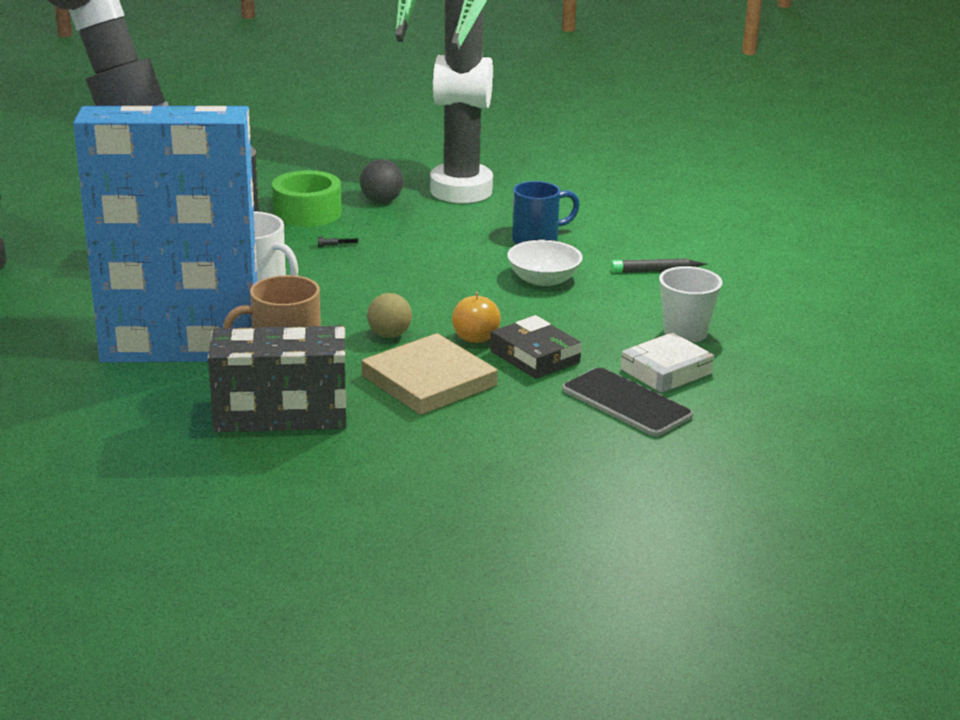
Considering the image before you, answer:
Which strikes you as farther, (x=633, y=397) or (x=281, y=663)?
(x=633, y=397)

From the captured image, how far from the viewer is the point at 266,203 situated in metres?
2.312

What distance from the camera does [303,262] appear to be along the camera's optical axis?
212.9 centimetres

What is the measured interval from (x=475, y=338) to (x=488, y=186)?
49.2 cm

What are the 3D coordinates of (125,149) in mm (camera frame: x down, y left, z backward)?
(-240, 404, -1733)

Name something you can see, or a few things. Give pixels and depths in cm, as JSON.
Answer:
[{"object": "marker", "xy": [652, 265], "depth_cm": 211.8}, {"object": "phone", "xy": [628, 401], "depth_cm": 179.1}]

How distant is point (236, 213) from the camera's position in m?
1.779

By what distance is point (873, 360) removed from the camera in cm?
191.2

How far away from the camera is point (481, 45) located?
224.0 cm

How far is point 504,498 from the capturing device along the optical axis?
5.315 ft

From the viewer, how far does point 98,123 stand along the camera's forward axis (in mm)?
1716

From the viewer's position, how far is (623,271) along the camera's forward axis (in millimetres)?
2117

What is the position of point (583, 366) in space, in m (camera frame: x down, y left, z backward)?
(0.008, -0.128, -1.881)

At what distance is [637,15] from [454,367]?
1666mm

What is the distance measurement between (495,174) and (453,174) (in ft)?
0.431

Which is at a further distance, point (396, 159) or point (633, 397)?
point (396, 159)

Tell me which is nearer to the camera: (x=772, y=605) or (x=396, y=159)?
(x=772, y=605)

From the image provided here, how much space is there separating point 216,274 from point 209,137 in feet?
0.566
